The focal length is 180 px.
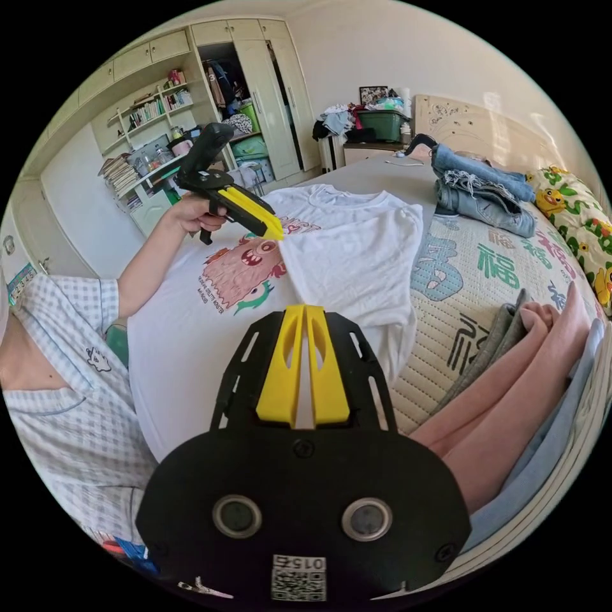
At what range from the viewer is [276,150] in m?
1.797

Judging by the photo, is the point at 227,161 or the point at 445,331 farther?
the point at 227,161

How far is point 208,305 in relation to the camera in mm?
272

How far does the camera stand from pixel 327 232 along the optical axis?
1.027 feet

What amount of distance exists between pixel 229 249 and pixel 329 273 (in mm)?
245

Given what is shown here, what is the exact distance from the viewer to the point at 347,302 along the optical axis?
217 millimetres

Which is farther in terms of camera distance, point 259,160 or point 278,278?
point 259,160

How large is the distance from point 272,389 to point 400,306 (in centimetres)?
18.6

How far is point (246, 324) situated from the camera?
23.2 centimetres

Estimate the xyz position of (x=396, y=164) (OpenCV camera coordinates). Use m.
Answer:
(0.478, -0.789, 0.702)

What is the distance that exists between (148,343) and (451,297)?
0.501 m

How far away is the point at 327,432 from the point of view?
0.161ft

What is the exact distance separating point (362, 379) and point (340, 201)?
46.2cm

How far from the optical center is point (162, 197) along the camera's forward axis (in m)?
1.336

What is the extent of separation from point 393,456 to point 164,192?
2.416 m

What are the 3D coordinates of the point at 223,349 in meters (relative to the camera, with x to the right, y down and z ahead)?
(-0.110, 0.049, 0.218)

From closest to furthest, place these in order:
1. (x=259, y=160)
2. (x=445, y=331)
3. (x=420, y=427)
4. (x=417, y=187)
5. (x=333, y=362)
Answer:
(x=333, y=362) < (x=420, y=427) < (x=445, y=331) < (x=417, y=187) < (x=259, y=160)

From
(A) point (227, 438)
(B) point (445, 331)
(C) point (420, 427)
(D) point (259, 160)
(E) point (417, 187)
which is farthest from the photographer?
(D) point (259, 160)

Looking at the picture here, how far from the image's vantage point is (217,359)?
210mm

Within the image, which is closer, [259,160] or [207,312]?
[207,312]

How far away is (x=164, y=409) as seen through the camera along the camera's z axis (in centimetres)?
17.7

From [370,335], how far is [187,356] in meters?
0.249

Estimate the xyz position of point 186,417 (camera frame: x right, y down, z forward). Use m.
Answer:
(-0.150, 0.131, 0.169)
